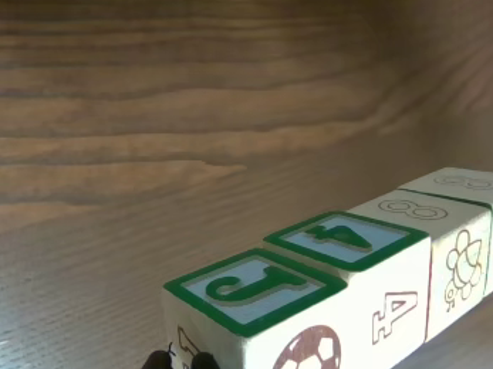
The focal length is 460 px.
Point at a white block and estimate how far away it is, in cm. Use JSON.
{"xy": [455, 220], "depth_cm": 12.5}
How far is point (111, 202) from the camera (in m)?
0.24
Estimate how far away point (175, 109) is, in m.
0.26
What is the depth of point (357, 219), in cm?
12.9
